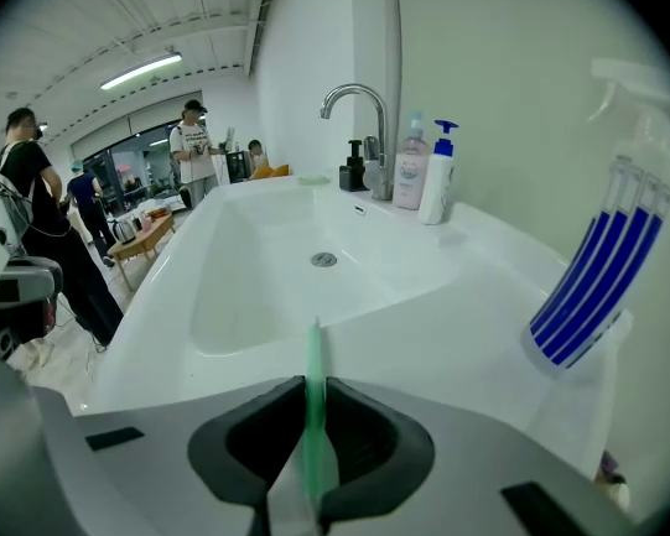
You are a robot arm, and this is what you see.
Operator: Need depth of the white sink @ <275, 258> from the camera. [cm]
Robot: 48.3 cm
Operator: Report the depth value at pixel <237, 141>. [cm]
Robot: 309.3 cm
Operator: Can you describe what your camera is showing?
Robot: My gripper is holding a thin green item in front of a washbasin with a tap and several bottles around it, while a few people are in the room to the left.
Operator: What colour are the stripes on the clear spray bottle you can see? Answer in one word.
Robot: Blue
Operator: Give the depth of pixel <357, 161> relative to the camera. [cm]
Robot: 48.9 cm
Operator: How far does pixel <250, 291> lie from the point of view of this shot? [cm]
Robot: 37.0 cm
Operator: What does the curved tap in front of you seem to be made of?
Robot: It seems to be made of shiny, chrome-like metal.
